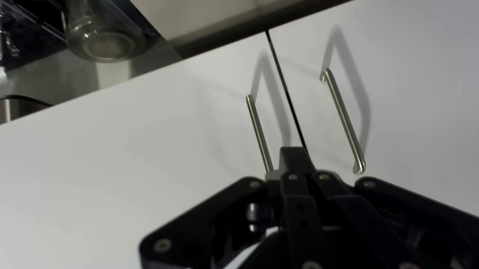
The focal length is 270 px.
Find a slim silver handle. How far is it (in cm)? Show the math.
Location: (326, 76)
Opposite edges: (324, 69), (361, 173)
Size in the image = sqrt((361 - 324)^2 + (173 - 69)^2) = 110 px
Real size ≈ 11.0 cm
Depth = focal length * real size / size in the image = 270 * 11.0 / 110 = 27.0 cm
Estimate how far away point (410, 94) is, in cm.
26.8
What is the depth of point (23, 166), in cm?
32.8
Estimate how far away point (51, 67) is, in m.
0.76
